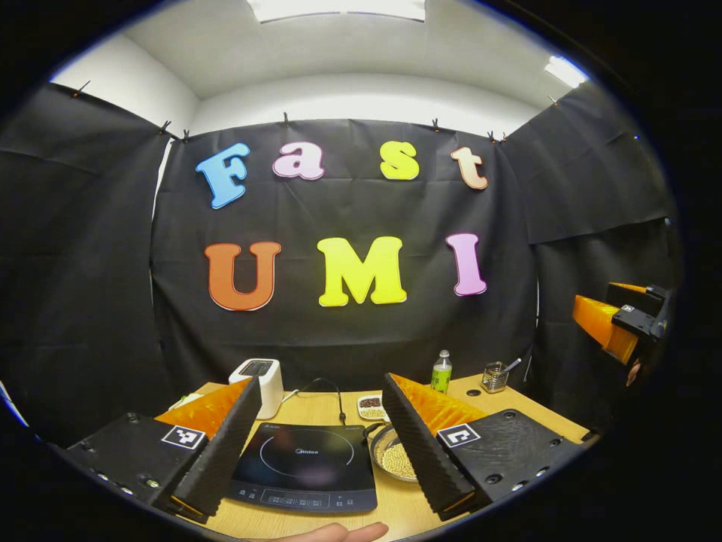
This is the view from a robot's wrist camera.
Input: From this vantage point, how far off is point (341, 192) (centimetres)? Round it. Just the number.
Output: 95
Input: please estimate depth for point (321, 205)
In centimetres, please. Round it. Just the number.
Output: 93
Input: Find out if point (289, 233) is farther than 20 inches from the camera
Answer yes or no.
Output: Yes
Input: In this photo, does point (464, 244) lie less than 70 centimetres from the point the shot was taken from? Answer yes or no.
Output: No
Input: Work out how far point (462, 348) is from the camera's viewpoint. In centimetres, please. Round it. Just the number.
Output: 93
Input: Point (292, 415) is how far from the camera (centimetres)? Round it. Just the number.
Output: 59
